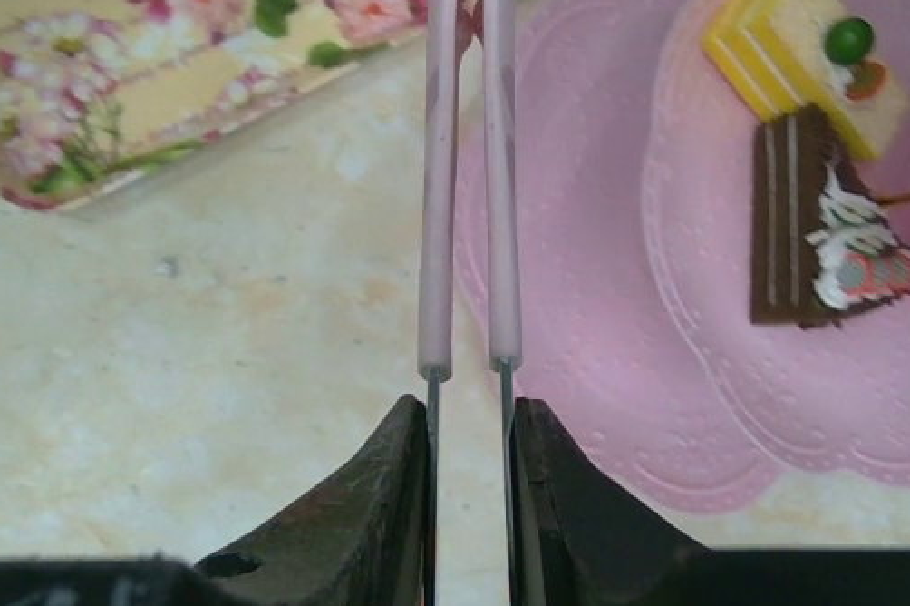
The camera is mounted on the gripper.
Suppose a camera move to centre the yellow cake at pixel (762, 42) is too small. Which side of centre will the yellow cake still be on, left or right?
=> Right
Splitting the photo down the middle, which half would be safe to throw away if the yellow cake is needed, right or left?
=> Left
